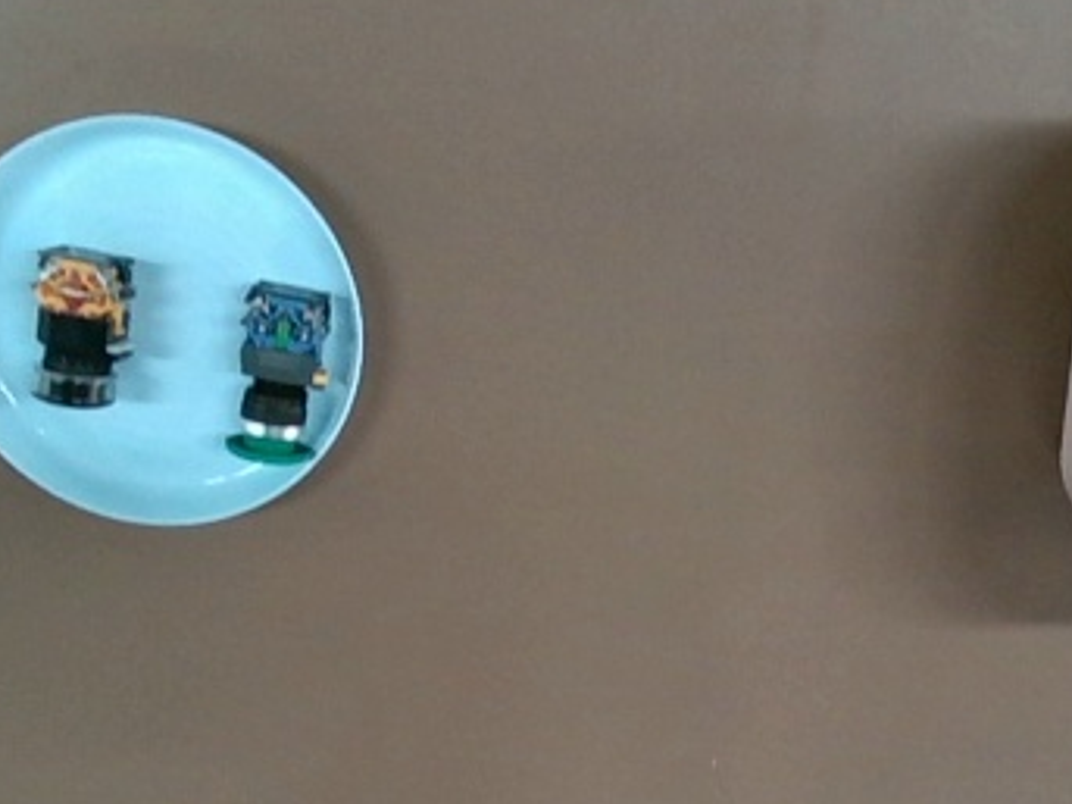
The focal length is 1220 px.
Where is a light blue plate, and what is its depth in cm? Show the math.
Location: (157, 192)
Opposite edges: (148, 117), (148, 524)
Size in the image = 524 - 117 = 407 px
Physical size: about 18.4 cm
Depth = focal length * physical size / size in the image = 1220 * 18.4 / 407 = 55.2 cm
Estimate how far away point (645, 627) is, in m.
0.62
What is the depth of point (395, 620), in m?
0.61
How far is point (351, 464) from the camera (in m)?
0.58
